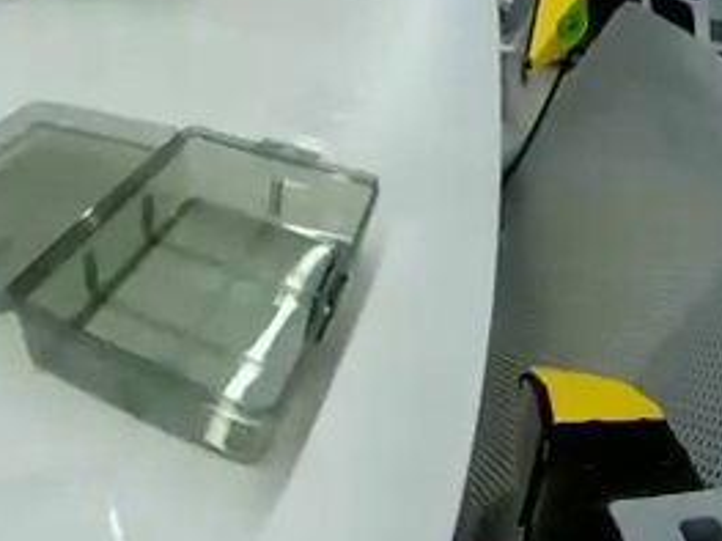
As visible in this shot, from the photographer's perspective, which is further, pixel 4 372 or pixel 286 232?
pixel 286 232

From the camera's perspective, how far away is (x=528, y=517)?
0.305 ft

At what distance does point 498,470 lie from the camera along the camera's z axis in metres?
0.254

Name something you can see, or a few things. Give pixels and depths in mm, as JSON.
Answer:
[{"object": "box", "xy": [124, 256], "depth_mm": 277}]

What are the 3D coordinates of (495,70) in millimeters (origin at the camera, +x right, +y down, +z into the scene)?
(156, -210, 603)

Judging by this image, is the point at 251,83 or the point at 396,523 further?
the point at 251,83

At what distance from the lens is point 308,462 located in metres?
0.227

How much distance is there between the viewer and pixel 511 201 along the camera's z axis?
0.418 metres

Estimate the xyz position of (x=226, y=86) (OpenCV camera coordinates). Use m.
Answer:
(-0.112, -0.154, 0.459)

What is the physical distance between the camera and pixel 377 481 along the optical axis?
8.93 inches

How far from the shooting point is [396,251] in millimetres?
338

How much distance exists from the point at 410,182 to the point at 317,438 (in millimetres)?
213

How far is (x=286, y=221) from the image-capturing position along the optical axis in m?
0.330

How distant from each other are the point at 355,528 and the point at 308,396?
66 mm

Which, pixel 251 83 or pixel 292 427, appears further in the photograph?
pixel 251 83

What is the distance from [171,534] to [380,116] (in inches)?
14.36

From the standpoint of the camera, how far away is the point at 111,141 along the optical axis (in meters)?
0.320

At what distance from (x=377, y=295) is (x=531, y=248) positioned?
0.116 m
